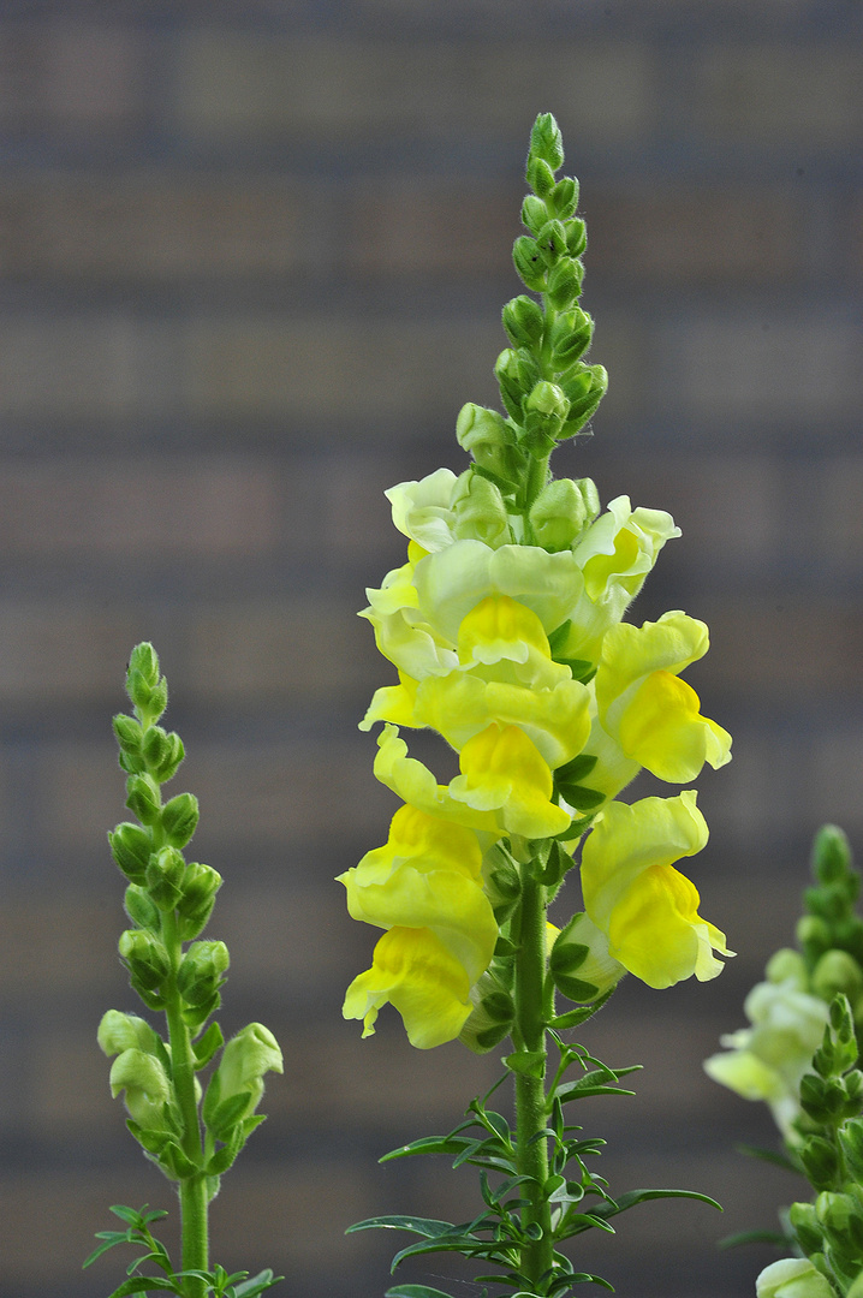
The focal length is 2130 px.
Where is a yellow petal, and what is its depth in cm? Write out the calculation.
Location: (412, 988)
Endpoints: (367, 970), (469, 1012)
Size in pixels = √((469 − 367)² + (1012 − 970)²) = 110 px
Real size ≈ 2.1 cm
Depth = focal length × real size / size in pixels = 2130 × 2.1 / 110 = 40.7 cm
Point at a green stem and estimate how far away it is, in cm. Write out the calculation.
Location: (531, 1083)
Endpoints: (527, 869), (535, 1285)
Size in pixels = √((535 − 527)² + (1285 − 869)²) = 416 px
Real size ≈ 7.9 cm
Depth = focal length × real size / size in pixels = 2130 × 7.9 / 416 = 40.4 cm
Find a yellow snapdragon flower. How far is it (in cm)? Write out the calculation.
Location: (649, 891)
Endpoints: (625, 805), (670, 984)
Size in pixels = √((670 − 625)² + (984 − 805)²) = 185 px
Real size ≈ 3.6 cm
Depth = focal length × real size / size in pixels = 2130 × 3.6 / 185 = 41.4 cm
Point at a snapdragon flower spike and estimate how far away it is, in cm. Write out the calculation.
Location: (528, 674)
Endpoints: (489, 1031), (548, 115)
Size in pixels = √((548 − 489)² + (1031 − 115)²) = 918 px
Real size ≈ 17.8 cm
Depth = focal length × real size / size in pixels = 2130 × 17.8 / 918 = 41.3 cm
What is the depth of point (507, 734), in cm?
40.0
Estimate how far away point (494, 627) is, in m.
0.41
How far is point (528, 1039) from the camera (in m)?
0.41
